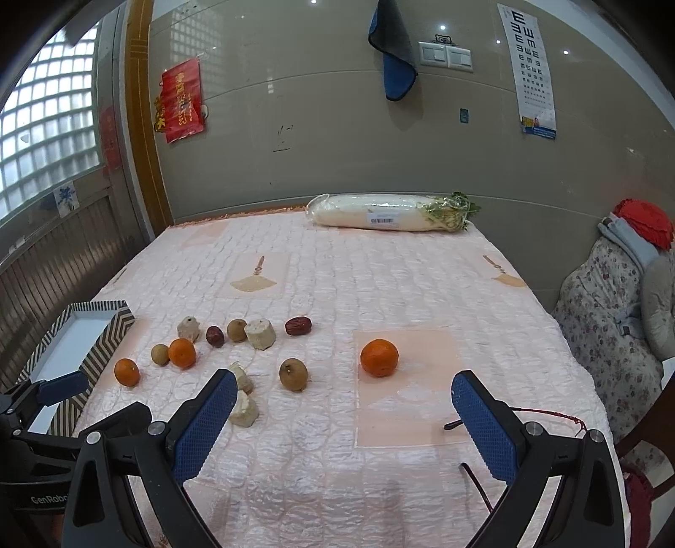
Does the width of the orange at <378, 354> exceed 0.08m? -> no
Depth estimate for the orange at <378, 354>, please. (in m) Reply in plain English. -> Around 0.219m.
